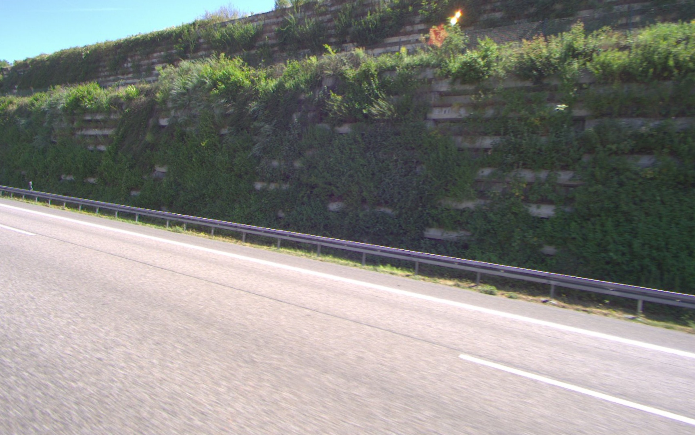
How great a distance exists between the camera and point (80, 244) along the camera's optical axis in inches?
419

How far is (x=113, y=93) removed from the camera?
31424 mm

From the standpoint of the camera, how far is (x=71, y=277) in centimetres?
659

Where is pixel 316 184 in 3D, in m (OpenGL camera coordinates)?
(-1.53, 1.52, -19.48)

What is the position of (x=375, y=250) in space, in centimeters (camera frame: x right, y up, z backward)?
(98, -110, -1387)

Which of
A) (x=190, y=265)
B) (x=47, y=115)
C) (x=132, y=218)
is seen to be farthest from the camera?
(x=47, y=115)

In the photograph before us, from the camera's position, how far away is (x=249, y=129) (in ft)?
72.9

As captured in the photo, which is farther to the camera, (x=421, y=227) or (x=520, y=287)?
(x=421, y=227)

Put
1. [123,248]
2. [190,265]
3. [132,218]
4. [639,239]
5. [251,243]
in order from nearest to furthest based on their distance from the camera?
[190,265]
[123,248]
[639,239]
[251,243]
[132,218]

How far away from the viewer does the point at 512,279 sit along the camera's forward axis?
13425 millimetres

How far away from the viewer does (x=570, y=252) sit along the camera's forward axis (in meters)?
13.6

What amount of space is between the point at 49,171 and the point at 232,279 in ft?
107

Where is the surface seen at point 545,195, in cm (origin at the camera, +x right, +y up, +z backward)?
(697, 74, -1430)

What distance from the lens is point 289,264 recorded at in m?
12.2

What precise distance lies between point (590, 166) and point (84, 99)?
117 feet

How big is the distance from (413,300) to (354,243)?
5571 millimetres

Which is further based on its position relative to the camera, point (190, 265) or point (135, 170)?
point (135, 170)

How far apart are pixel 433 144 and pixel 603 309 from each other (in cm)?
848

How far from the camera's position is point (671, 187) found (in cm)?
1287

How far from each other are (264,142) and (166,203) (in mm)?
7525

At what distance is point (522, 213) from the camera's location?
14.6m

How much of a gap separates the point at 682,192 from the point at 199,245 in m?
16.0

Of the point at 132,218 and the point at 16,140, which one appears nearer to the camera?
the point at 132,218
